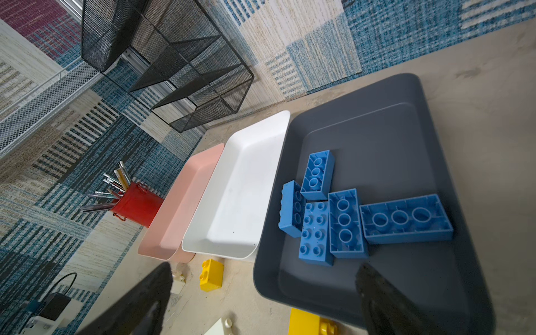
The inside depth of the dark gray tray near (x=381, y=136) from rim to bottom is 1.4 inches.
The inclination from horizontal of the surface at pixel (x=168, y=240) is 2°.
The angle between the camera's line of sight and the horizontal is 36°.
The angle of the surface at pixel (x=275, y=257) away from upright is 11°.
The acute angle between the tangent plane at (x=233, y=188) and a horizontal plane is 1°.
